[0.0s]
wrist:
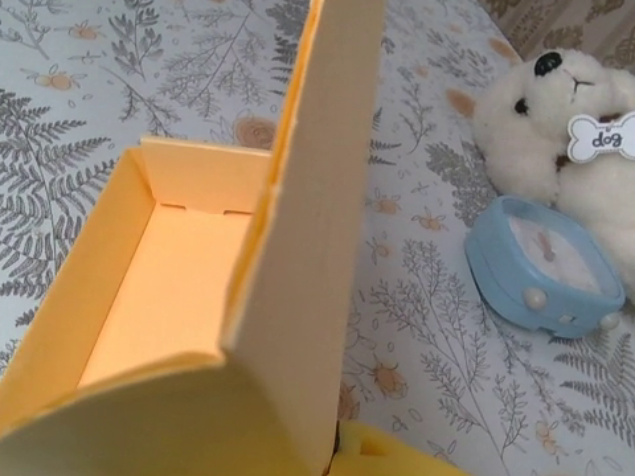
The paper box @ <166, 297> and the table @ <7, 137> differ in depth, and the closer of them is the paper box.
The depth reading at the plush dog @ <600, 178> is 37.0 centimetres.
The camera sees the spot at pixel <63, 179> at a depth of 27.6 centimetres.
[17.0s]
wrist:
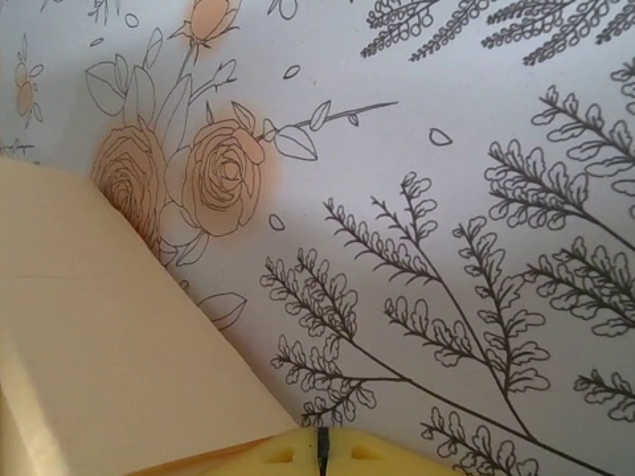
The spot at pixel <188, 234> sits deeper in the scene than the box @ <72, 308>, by 3.1 centimetres.
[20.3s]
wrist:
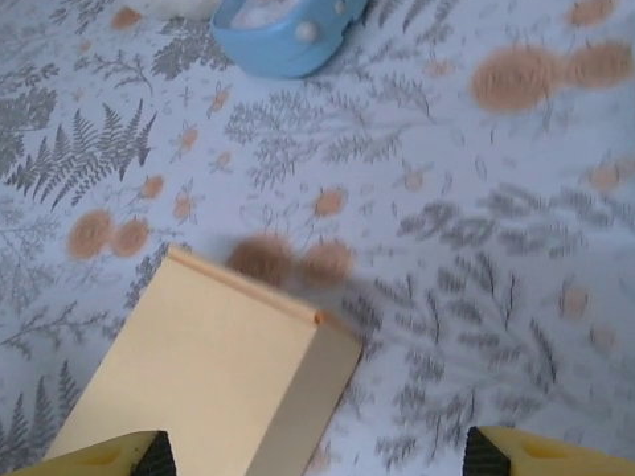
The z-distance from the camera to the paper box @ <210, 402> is 21.5 centimetres.
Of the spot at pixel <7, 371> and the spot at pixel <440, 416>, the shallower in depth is the spot at pixel <440, 416>.
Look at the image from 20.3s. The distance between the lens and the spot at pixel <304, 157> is 31.5 centimetres.
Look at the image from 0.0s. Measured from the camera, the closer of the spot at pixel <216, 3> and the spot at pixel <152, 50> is the spot at pixel <152, 50>.
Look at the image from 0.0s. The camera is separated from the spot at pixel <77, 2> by 37.3 centimetres.
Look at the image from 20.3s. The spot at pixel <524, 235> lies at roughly 24.0 centimetres from the camera.
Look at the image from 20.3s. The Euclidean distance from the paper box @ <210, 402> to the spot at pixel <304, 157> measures 15.9 centimetres.
